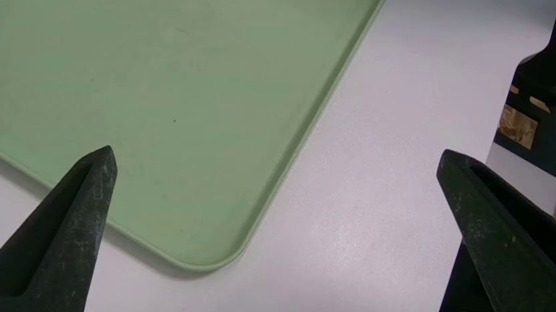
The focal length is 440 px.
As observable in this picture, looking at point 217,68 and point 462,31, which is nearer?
point 217,68

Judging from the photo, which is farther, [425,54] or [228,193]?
[425,54]

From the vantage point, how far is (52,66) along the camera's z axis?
297 mm

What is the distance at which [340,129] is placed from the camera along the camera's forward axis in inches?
13.57

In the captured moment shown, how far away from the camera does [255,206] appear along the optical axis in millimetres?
296

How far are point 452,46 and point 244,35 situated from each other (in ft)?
0.65

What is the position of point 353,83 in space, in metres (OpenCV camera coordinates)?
(0.062, -0.059, 0.367)

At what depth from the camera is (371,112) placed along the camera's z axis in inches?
14.16

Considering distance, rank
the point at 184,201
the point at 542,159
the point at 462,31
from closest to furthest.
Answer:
the point at 184,201 → the point at 462,31 → the point at 542,159

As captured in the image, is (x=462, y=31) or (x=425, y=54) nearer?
(x=425, y=54)

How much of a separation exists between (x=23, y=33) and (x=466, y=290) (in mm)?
408

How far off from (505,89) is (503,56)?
3.9 centimetres

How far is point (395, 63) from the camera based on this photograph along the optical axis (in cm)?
38.9

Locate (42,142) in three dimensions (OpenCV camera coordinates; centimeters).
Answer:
(-15.4, -0.9, 27.3)

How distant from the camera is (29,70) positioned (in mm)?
291

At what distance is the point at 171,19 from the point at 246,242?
0.612 feet

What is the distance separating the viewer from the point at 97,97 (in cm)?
29.7

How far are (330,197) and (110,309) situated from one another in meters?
0.17

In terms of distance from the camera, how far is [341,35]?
38.3 cm

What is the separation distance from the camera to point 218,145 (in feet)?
1.01

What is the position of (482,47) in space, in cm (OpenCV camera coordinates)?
(19.2, -10.2, 42.8)

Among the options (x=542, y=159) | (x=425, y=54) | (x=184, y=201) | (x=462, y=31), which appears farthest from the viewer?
(x=542, y=159)

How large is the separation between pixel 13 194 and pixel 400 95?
0.991ft
